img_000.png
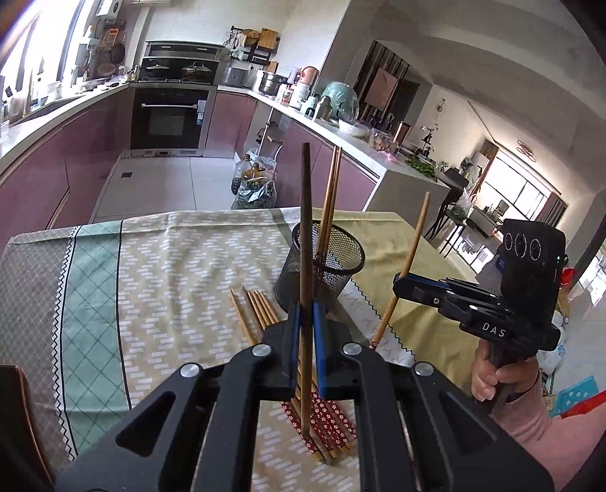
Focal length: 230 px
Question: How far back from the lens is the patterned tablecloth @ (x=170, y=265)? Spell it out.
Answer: Twenty-seven centimetres.

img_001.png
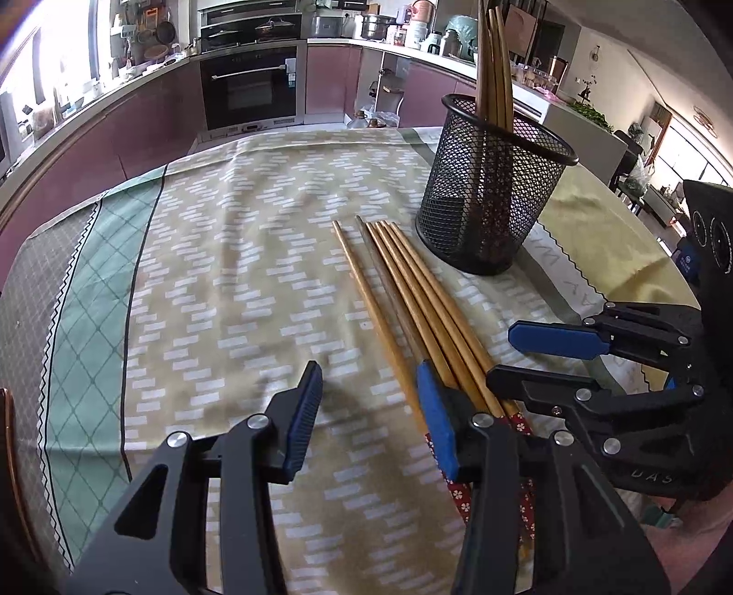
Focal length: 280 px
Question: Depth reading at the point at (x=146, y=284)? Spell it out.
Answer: Fourteen centimetres.

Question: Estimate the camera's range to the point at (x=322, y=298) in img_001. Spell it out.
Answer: Sixteen centimetres.

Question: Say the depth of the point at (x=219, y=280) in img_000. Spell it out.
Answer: Twenty-nine centimetres.

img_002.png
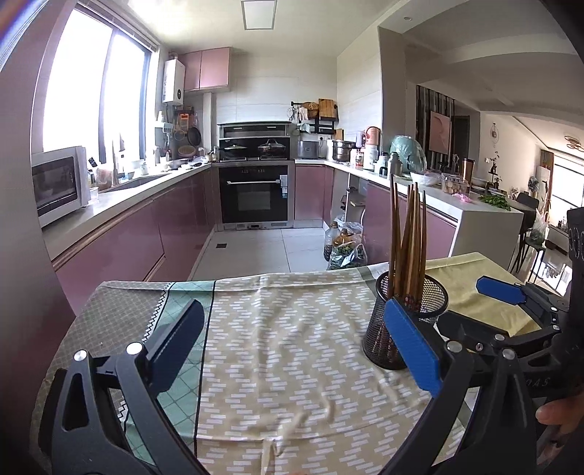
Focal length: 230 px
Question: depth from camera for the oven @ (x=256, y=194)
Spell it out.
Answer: Two hundred forty-four centimetres.

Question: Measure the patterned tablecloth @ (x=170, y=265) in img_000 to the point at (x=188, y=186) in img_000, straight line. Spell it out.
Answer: One hundred seventy-four centimetres.

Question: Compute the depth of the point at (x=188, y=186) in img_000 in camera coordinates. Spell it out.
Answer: One hundred seventy-three centimetres.

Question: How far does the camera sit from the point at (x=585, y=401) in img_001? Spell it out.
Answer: Eight centimetres.

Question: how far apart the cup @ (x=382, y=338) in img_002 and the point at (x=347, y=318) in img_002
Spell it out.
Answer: Nine centimetres.

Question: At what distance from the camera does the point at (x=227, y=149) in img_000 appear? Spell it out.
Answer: Two hundred thirty-two centimetres.

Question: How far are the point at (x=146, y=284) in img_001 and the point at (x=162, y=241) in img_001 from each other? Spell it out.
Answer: Four centimetres.

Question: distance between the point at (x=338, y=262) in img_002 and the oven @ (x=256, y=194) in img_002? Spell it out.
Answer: One hundred thirty-six centimetres.

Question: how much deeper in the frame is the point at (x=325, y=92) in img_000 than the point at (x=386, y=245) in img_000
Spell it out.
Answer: One hundred six centimetres.

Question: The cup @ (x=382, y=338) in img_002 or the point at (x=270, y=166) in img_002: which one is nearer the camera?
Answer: The cup @ (x=382, y=338) in img_002.

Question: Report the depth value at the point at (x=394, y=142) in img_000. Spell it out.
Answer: Ninety-eight centimetres.

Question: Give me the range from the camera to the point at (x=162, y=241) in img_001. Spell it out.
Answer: Seventeen centimetres.

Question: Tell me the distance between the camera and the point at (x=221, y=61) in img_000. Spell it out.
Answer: One hundred eighty-seven centimetres.

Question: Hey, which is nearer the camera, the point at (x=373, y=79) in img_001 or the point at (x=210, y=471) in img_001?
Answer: The point at (x=210, y=471) in img_001.

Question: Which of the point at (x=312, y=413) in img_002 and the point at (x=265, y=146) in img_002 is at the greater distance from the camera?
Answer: The point at (x=265, y=146) in img_002.

